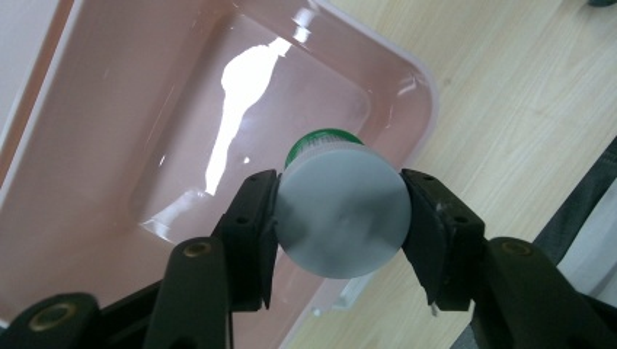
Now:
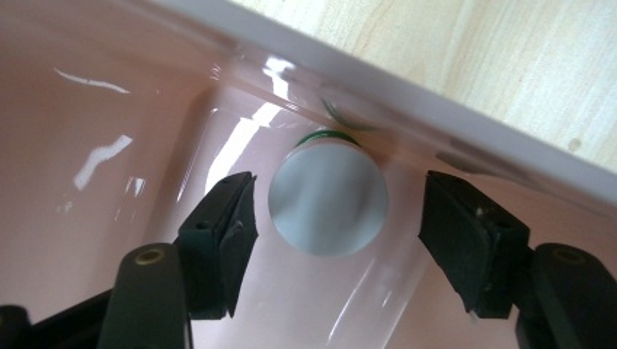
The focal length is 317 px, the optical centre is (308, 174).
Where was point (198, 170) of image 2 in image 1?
[216, 66]
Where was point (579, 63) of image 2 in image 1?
[454, 31]
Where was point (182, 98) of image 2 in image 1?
[211, 17]
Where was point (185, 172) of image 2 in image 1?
[207, 66]
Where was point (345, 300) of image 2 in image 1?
hidden
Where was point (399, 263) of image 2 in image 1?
hidden
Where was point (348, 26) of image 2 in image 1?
out of view
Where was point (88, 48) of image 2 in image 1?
out of view
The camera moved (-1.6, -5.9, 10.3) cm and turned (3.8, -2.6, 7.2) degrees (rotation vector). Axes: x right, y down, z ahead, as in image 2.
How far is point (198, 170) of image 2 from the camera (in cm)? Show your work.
In image 1: (216, 66)
Lens distortion: small
Without the rotation = (216, 66) rotated by (-3.8, 2.6, -7.2) degrees = (222, 101)
Shift in y = 101 - 170 = -69 px
Pixels from centre = 101 - 174 = -73 px
Depth = (focal length × move down - pixels from centre × move ahead) / shift = (317 × (-5.9) - (-73) × 10.3) / (-69) = (-1870.3 - (-751.9)) / (-69) = -1118.4 / (-69) = 16.2 cm
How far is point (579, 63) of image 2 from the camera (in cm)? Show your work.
In image 1: (454, 31)
Lens distortion: small
Without the rotation = (454, 31) rotated by (-3.8, 2.6, -7.2) degrees = (449, 35)
Shift in x = 449 - 579 = -130 px
Pixels from centre = 449 - 308 = 141 px
Depth = (focal length × move right - pixels from centre × move ahead) / shift = (317 × (-1.6) - 141 × 10.3) / (-130) = (-507.2 - 1452.3) / (-130) = -1959.5 / (-130) = 15.1 cm
